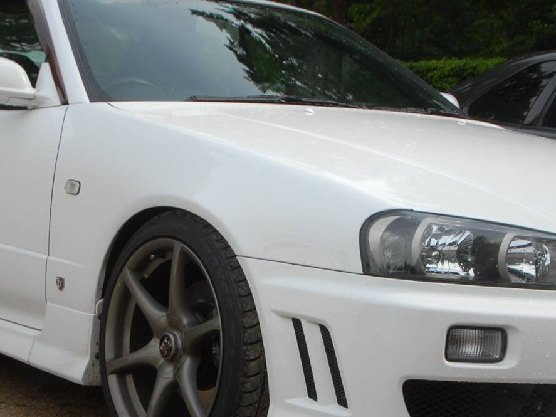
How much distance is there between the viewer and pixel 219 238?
10.7ft

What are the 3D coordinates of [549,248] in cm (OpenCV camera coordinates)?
(65, 9, 298)

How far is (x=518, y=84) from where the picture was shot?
669cm

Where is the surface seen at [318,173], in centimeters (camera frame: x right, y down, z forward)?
(10, -9, 313)

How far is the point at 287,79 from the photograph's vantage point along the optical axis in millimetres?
4289

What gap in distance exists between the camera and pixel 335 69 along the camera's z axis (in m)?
4.53

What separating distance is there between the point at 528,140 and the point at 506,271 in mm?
1269

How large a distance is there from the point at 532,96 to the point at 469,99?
39 centimetres

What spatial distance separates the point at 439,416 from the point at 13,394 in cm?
194

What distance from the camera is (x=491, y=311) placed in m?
2.88

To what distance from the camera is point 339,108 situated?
422 cm

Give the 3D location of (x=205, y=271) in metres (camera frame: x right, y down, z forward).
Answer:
(-0.19, 0.17, 3.27)

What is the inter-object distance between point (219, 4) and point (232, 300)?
171 cm

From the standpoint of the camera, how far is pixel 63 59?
13.2ft

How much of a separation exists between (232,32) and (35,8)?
0.68 m

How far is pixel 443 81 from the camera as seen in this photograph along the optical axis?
771 inches

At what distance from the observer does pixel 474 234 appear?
9.68 ft
